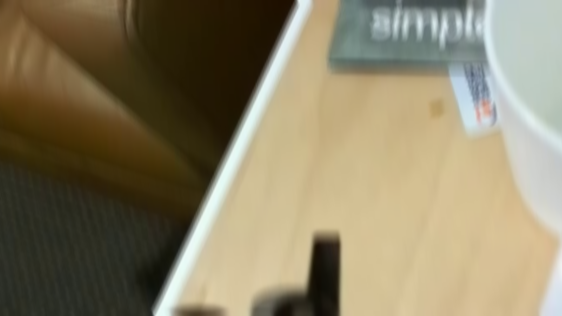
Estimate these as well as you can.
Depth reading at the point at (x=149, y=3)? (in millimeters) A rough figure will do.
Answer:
369 millimeters.
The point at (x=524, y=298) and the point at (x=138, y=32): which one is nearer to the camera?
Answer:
The point at (x=524, y=298).
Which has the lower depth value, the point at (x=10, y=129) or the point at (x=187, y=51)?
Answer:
The point at (x=187, y=51).
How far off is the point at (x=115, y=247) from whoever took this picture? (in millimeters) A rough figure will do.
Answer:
1189 millimeters.
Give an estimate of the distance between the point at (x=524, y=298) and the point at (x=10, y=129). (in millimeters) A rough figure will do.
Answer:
795 millimeters.
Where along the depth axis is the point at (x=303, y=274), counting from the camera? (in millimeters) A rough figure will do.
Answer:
239 millimeters.
